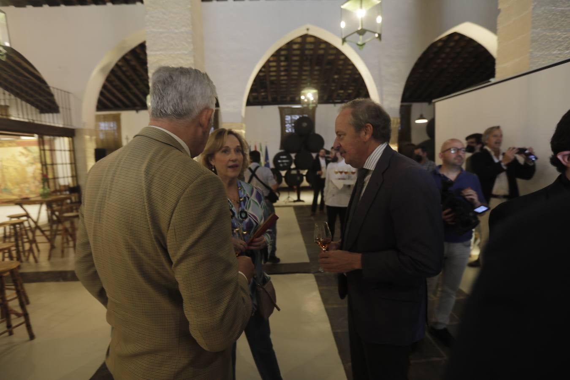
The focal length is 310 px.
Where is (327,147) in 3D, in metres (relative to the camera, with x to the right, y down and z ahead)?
(2.08, -2.04, 14.97)

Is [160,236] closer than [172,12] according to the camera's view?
Yes

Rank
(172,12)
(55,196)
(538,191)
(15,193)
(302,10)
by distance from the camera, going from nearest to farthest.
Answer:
(538,191) < (172,12) < (55,196) < (302,10) < (15,193)

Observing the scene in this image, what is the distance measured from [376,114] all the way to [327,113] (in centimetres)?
1384

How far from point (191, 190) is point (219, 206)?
94mm

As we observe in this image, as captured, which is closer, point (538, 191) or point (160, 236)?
point (160, 236)

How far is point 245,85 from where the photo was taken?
25.5ft

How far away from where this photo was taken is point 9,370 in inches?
103

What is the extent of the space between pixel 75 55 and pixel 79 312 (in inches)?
291

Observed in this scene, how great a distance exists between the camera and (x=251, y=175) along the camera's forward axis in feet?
15.3

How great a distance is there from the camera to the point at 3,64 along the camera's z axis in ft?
30.0

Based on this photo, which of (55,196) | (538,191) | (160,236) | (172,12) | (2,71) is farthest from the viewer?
(2,71)

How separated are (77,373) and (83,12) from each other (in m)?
8.82

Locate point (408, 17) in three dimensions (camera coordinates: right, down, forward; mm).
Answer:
(3077, -4272, 7648)

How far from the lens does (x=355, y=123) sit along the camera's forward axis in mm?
1544

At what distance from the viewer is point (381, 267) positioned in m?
1.36

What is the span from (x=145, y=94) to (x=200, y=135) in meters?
14.7

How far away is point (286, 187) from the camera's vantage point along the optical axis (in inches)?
576

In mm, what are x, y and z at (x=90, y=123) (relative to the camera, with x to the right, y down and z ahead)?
(-5644, -1926, 8922)

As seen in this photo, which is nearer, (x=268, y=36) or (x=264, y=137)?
(x=268, y=36)

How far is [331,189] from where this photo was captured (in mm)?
4688

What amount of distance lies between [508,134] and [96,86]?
956 centimetres

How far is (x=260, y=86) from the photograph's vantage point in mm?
13258
